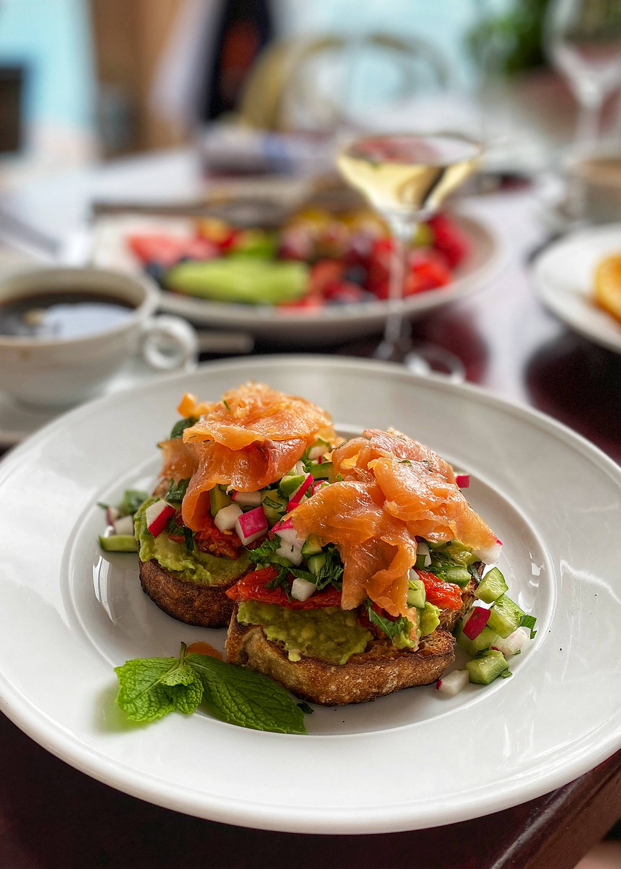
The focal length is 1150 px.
<question>Range to the avocado toast near <370, 579>? Roughly is fine.</question>
<answer>Looks like 45 cm.</answer>
<question>Work out how far the mint sprig near <209, 688> is from the camera's viewpoint. Roughly is fine.</question>
<answer>45 cm, roughly.</answer>
<question>Which would the camera see as farther away: the wine glass near <404, 199> or the slice of toasted bread near <358, 667>?</question>
<answer>That's the wine glass.</answer>
<question>Looking at this photo, what's the depth of the blurred plate of fruit near <294, 264>? Roughly is fine.</question>
<answer>Approximately 85 cm.</answer>
<question>Distance of the avocado toast near <370, 579> relative to the wine glass near <404, 199>? Roughly is fine.</question>
<answer>Best guess: 29 cm.</answer>
<question>depth of the spot at pixel <247, 214>
Roughly is fine.</question>
<answer>The spot at pixel <247, 214> sits about 91 cm away.</answer>
<question>Range to the spot at pixel <451, 259>? Roughly is fine.</question>
<answer>86 cm from the camera.</answer>
<question>Determine whether the spot at pixel <586, 710> is located at a distance greater than 18 cm from the camera. True or false?</question>
<answer>true</answer>
